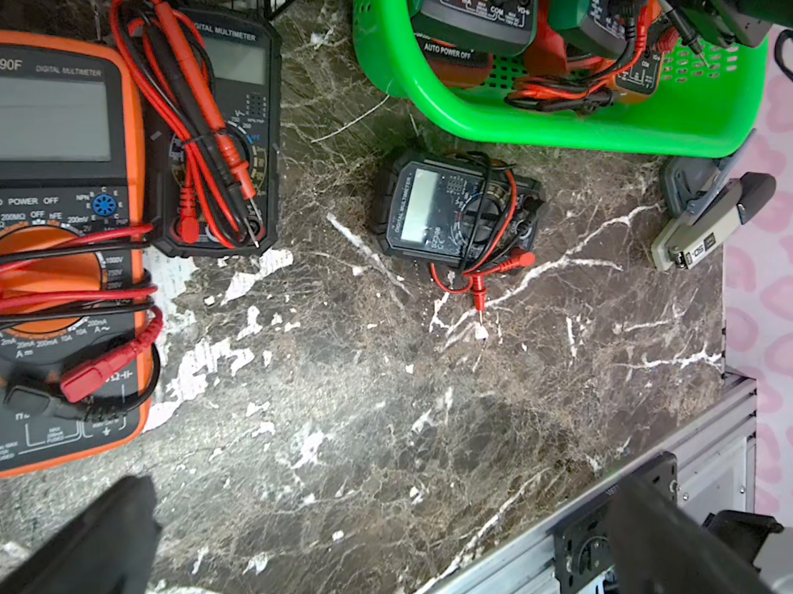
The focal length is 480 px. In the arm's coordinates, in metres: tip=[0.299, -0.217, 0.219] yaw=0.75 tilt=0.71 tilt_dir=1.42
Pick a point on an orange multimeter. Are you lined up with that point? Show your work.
Orange multimeter: pixel (33, 315)
Spot straight below the gripper: (176, 312)
Error right in the image ≈ -0.062 m
Error up in the image ≈ 0.015 m
Image right, in the arm's axes = (cos(yaw), sin(yaw)) = (cos(0.75), sin(0.75)) = (0.732, 0.682)
Image up, in the arm's axes = (-sin(yaw), cos(yaw)) = (-0.682, 0.732)
Move = error right × image right + error up × image up = -0.062 × (0.732, 0.682) + 0.015 × (-0.682, 0.732) = (-0.056, -0.031) m
Target = tip + move = (0.299, -0.217) + (-0.056, -0.031) = (0.243, -0.248) m
Length of the move = √((-0.056)² + (-0.031)²) = 0.064 m
Lined up (within 0.02 m)? 0.064 ≥ 0.02, so no
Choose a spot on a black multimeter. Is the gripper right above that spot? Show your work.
Black multimeter: pixel (243, 44)
Spot straight below the gripper: (176, 312)
Error right in the image ≈ 0.029 m
Error up in the image ≈ 0.133 m
Image right, in the arm's axes = (cos(yaw), sin(yaw)) = (cos(0.75), sin(0.75)) = (0.732, 0.682)
Image up, in the arm's axes = (-sin(yaw), cos(yaw)) = (-0.682, 0.732)
Move = error right × image right + error up × image up = 0.029 × (0.732, 0.682) + 0.133 × (-0.682, 0.732) = (-0.069, 0.117) m
Target = tip + move = (0.299, -0.217) + (-0.069, 0.117) = (0.230, -0.100) m
Length of the move = √((-0.069)² + 0.117²) = 0.136 m
Lined up (within 0.02 m)? 0.136 ≥ 0.02, so no
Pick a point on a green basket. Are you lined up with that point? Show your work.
Green basket: pixel (695, 118)
Spot straight below the gripper: (176, 312)
Error right in the image ≈ 0.409 m
Error up in the image ≈ 0.125 m
Image right, in the arm's axes = (cos(yaw), sin(yaw)) = (cos(0.75), sin(0.75)) = (0.732, 0.682)
Image up, in the arm's axes = (-sin(yaw), cos(yaw)) = (-0.682, 0.732)
Move = error right × image right + error up × image up = 0.409 × (0.732, 0.682) + 0.125 × (-0.682, 0.732) = (0.214, 0.370) m
Target = tip + move = (0.299, -0.217) + (0.214, 0.370) = (0.513, 0.153) m
Length of the move = √(0.214² + 0.370²) = 0.427 m
Lined up (within 0.02 m)? 0.427 ≥ 0.02, so no
